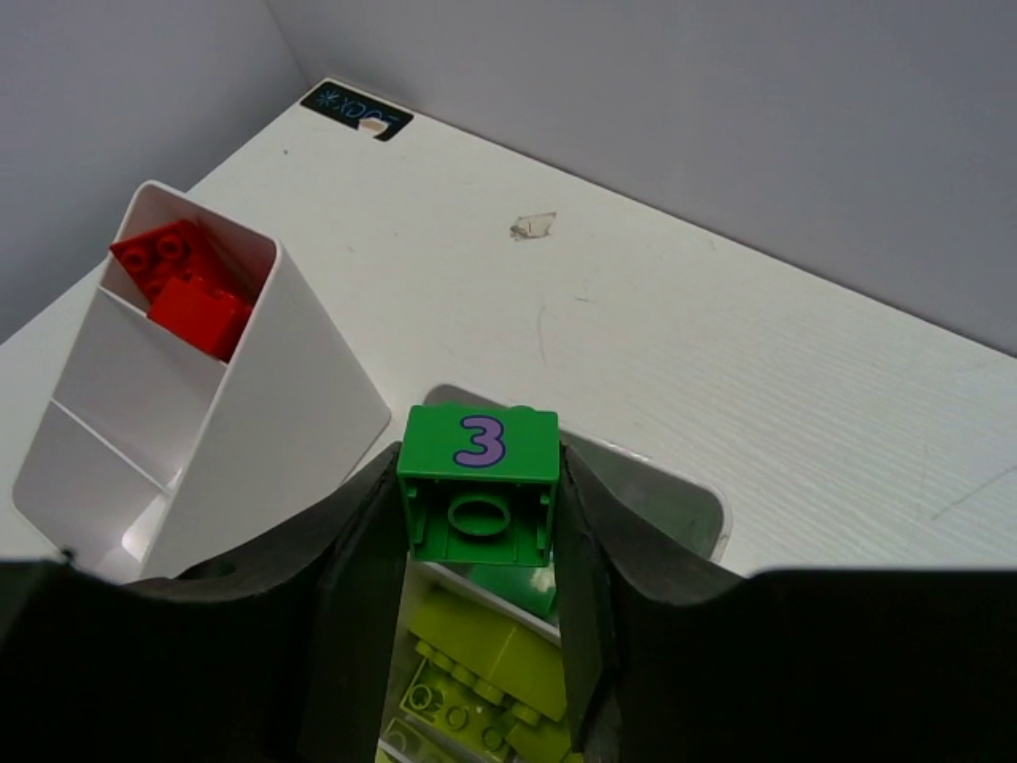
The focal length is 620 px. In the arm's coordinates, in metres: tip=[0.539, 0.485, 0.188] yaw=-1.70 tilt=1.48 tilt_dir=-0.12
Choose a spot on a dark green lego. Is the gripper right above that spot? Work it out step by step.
Dark green lego: pixel (479, 468)
Going straight down, the gripper lands at: (482, 460)
Gap right in the image: about 0.004 m
Gap up in the image: about -0.013 m
Image right, in the arm's axes = (cos(yaw), sin(yaw)) = (cos(-1.70), sin(-1.70)) = (-0.129, -0.992)
Image up, in the arm's axes = (-sin(yaw), cos(yaw)) = (0.992, -0.129)
Move = gap right * image right + gap up * image up = 0.004 * (-0.129, -0.992) + (-0.013) * (0.992, -0.129) = (-0.013, -0.002) m
Target = tip + move = (0.539, 0.485) + (-0.013, -0.002) = (0.526, 0.483) m
Distance to move = sqrt((-0.013)^2 + (-0.002)^2) = 0.013 m
Lined up (within 0.02 m)? 0.013 < 0.02, so yes
